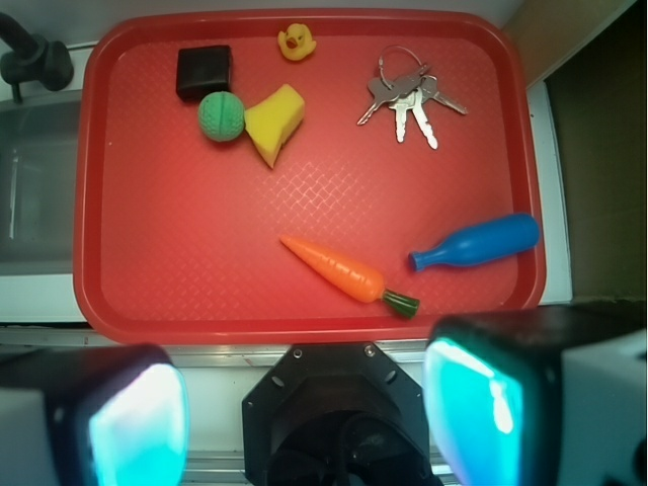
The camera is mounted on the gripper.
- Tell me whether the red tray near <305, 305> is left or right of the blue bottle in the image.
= left
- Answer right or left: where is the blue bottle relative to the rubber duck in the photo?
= right
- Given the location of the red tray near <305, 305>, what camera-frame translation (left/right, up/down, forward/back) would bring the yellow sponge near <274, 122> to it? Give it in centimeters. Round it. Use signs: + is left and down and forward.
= -3, 17, 1
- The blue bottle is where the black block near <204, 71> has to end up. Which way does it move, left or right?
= right
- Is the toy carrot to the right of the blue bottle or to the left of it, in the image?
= left
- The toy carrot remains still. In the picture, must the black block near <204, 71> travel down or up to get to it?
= down
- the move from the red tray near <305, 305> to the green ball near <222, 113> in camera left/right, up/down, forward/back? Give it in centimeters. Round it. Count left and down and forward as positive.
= 7, -17, -2
